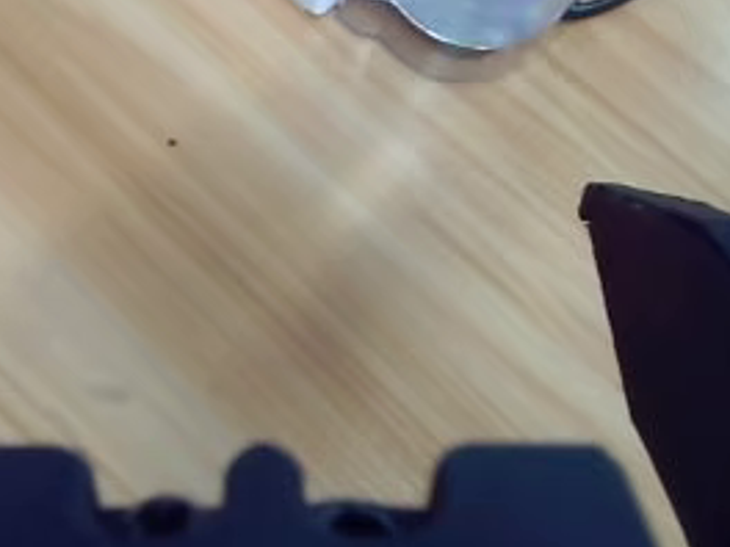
the camera and the point at x=604, y=352 less than 16 inches apart? Yes
the camera and the point at x=626, y=81 less than 30 inches apart? Yes
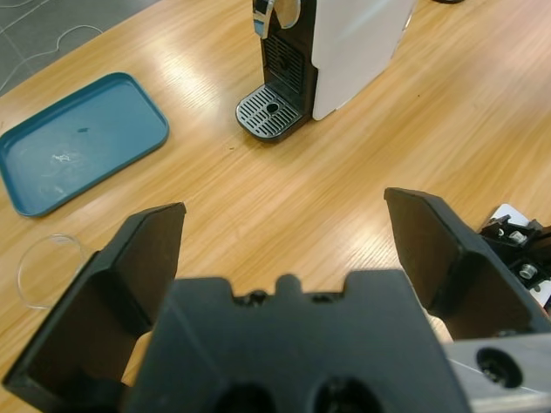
the camera and the machine located at x=345, y=39 less than 10 inches apart? No
the camera and the grate located at x=270, y=113 less than 30 inches apart? Yes
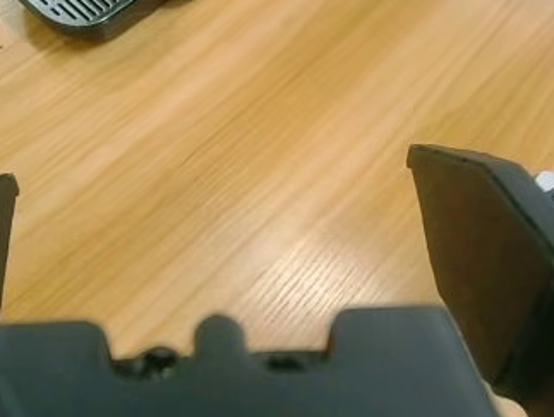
the camera and the point at x=450, y=12 less than 32 inches apart? Yes
the camera and the point at x=518, y=93 less than 9.5 inches apart? No
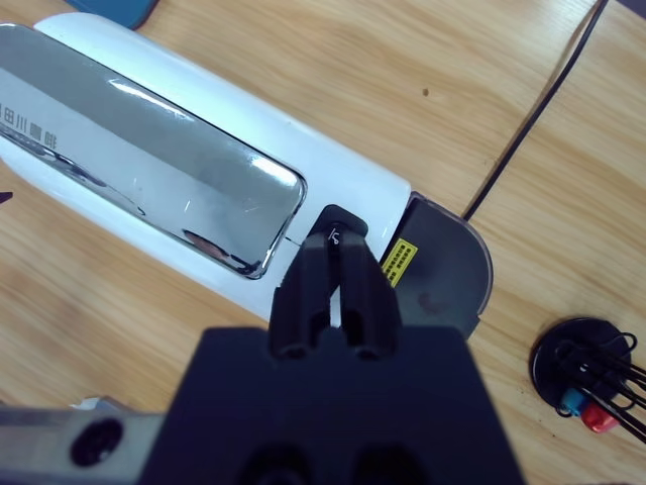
the camera and the point at x=70, y=258 less than 30 inches apart? Yes
the camera and the small black button located at x=343, y=220 less than 9.1 inches apart? Yes
